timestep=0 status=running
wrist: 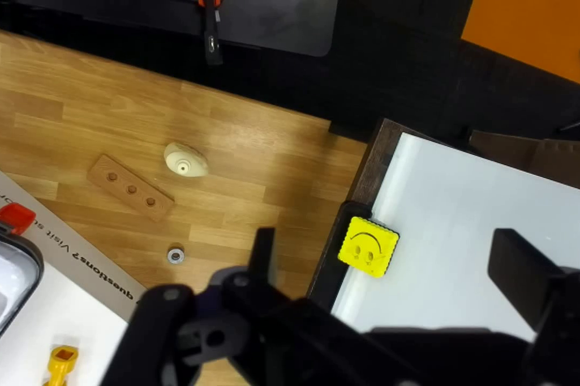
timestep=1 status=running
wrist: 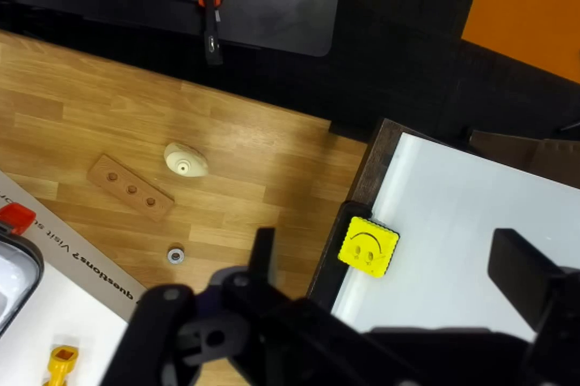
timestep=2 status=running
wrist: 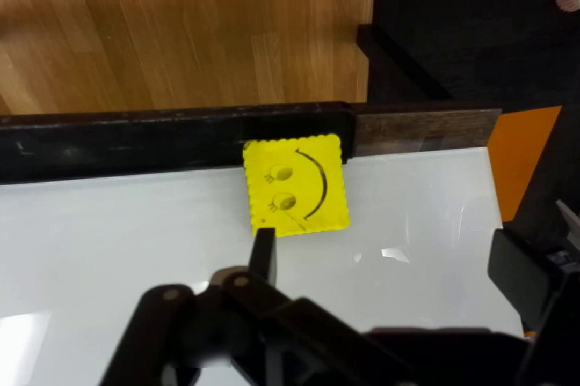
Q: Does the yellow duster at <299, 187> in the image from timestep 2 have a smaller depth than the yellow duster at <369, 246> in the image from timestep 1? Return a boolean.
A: True
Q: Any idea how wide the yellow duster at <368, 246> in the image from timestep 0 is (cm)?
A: About 5.3 cm.
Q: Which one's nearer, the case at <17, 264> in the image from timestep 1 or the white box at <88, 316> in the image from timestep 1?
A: The case.
